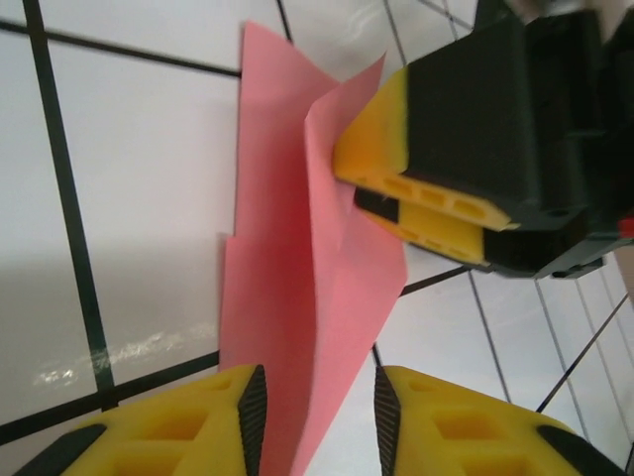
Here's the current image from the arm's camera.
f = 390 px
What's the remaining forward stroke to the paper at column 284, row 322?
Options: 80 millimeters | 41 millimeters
41 millimeters
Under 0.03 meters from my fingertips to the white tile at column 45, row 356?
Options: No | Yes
No
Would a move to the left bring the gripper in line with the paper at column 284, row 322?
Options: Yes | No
Yes
